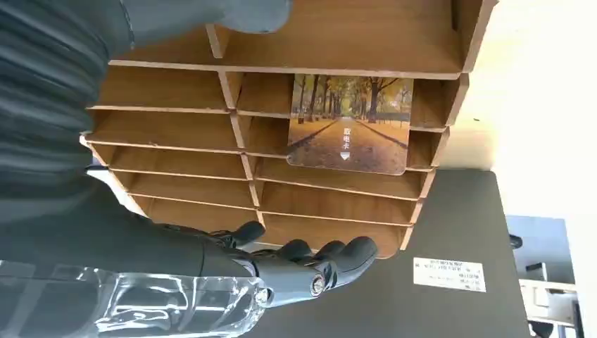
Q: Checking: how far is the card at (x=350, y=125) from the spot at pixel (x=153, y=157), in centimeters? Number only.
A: 14.0
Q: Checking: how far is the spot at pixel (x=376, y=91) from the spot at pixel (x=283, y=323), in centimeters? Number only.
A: 26.7
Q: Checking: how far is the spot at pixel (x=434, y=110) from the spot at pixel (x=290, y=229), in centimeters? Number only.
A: 13.7
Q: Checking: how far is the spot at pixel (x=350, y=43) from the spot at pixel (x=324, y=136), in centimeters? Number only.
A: 4.0
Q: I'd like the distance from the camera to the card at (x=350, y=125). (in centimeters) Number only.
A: 13.6
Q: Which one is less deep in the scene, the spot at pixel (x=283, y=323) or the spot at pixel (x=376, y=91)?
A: spot at pixel (x=376, y=91)
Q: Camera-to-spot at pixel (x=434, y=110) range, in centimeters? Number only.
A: 13.2
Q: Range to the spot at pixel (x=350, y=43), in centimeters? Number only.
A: 12.0
